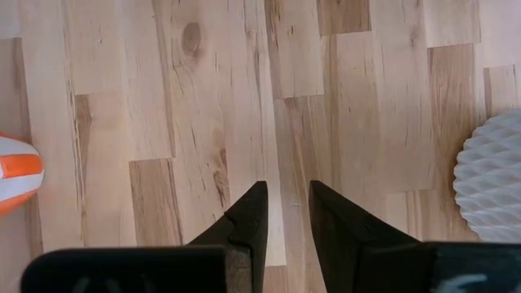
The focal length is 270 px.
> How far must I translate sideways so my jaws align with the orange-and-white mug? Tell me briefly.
0.171 metres left, more or less.
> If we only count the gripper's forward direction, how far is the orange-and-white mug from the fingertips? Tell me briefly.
Approx. 0.061 metres.
